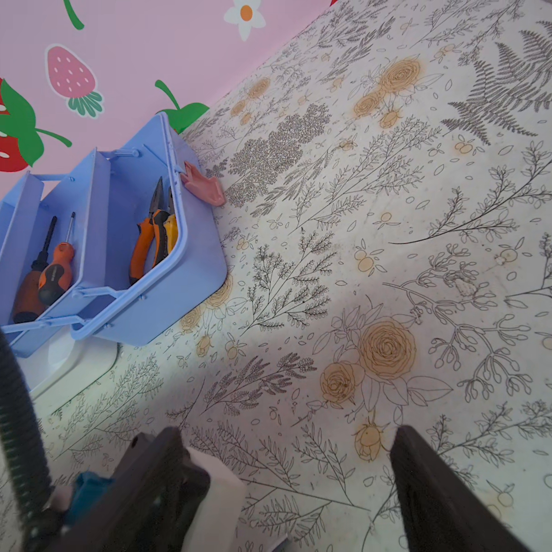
Along the gripper's pointing direction, how far is the fingertip plane from the orange screwdriver at pixel (54, 282)?
8.3 inches

How far left or right should I steer the arm to line up with the orange screwdriver at pixel (54, 282)?
9.1 inches left

